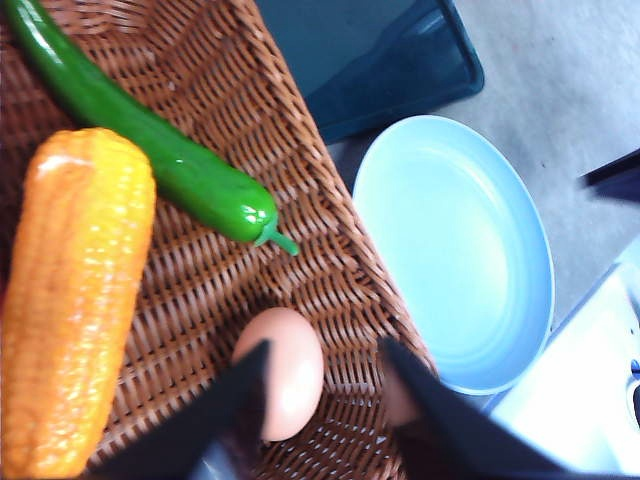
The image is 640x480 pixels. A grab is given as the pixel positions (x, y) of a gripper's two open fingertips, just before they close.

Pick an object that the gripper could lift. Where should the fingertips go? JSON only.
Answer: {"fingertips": [[492, 200], [521, 175]]}

